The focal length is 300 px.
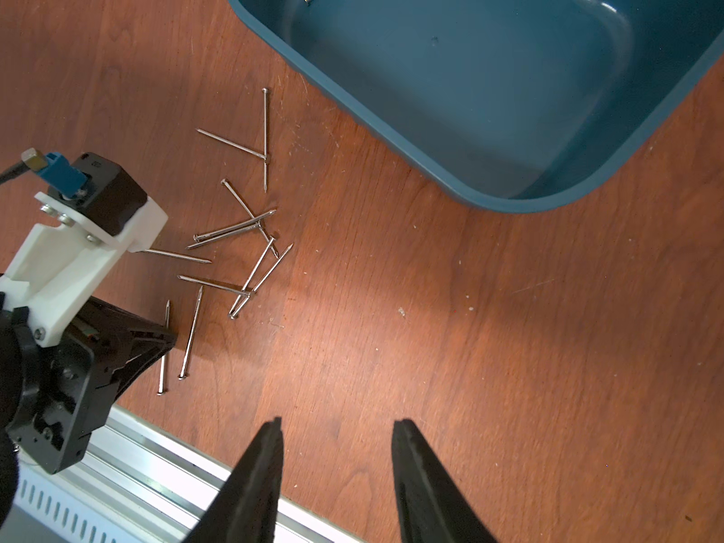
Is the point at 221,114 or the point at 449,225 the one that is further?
the point at 221,114

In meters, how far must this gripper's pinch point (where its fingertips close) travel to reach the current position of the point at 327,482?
0.164

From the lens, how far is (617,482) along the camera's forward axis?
19.8cm

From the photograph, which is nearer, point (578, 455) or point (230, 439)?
point (578, 455)

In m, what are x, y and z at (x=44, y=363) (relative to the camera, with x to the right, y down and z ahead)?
(-0.172, 0.046, 0.155)

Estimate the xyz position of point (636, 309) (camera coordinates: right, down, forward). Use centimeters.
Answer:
(16.5, 2.1, 19.4)

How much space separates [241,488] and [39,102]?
388mm

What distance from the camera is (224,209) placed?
0.238m

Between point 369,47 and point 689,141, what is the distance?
0.667 ft

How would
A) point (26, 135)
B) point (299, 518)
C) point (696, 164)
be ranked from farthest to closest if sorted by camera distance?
point (26, 135)
point (299, 518)
point (696, 164)

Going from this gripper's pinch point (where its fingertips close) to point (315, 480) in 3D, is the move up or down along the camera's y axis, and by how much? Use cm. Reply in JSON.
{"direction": "down", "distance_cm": 9.6}

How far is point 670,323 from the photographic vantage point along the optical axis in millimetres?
192

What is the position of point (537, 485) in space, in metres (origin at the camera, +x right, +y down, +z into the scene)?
(0.113, 0.129, 0.205)

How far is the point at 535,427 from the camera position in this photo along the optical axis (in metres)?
0.205

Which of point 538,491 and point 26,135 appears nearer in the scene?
point 538,491

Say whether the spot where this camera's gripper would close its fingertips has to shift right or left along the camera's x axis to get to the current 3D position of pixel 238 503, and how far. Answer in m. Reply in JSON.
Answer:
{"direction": "left", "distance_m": 0.021}

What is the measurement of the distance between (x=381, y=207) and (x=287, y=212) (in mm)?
71

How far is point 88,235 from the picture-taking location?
0.162 meters

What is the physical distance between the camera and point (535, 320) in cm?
20.3

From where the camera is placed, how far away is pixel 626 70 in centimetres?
18.6

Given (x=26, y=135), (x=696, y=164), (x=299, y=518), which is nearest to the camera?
(x=696, y=164)

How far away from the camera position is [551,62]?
19.8cm

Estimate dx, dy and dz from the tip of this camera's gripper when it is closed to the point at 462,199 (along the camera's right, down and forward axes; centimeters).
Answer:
(5.3, -8.2, 5.4)

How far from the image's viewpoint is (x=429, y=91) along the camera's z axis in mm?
209

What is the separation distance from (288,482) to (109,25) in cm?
39.0

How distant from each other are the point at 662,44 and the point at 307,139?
0.206 metres

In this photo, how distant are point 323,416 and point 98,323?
15.5 cm
